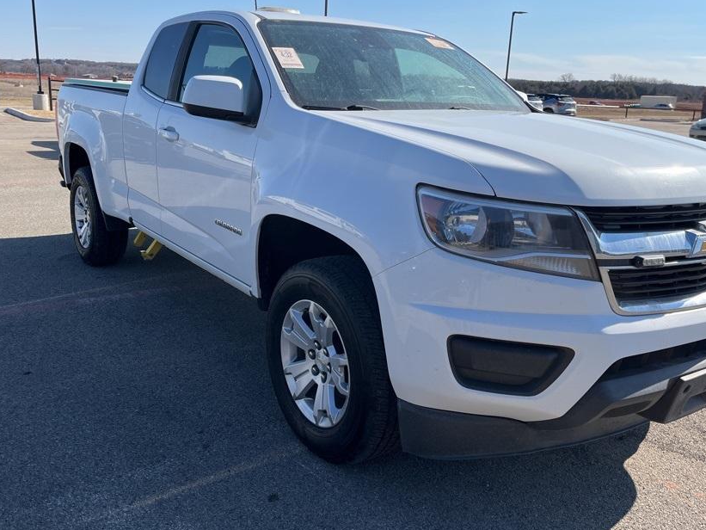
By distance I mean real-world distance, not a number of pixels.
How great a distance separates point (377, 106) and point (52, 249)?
13.6ft

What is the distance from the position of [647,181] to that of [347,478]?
1642mm

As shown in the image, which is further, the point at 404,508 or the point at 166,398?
the point at 166,398

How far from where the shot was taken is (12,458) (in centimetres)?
292

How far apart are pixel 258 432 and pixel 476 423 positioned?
4.00 ft

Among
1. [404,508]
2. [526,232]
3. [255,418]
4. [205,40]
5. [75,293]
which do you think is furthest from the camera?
[75,293]

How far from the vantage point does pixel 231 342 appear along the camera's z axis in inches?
170

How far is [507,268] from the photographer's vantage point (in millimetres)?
2275

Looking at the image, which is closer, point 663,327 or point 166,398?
point 663,327

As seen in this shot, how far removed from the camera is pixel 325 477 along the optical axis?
2924 mm

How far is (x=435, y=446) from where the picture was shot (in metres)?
2.50

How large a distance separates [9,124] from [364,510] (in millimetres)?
19919

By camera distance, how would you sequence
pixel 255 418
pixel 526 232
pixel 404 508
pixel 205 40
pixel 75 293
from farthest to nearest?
pixel 75 293, pixel 205 40, pixel 255 418, pixel 404 508, pixel 526 232

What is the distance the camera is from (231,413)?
3.41 meters

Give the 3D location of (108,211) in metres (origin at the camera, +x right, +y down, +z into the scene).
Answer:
(-1.83, -0.40, 5.14)

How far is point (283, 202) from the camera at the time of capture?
118 inches

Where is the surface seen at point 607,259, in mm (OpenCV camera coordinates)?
(821, -19, 2282)

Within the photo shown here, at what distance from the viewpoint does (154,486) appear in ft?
9.13

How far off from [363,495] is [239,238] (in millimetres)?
1354

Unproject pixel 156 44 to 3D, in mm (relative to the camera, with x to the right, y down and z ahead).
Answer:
(-1358, -1522, 4714)

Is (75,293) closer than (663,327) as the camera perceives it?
No

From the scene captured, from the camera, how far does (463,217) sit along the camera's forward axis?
232cm

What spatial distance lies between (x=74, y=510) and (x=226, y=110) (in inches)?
71.2
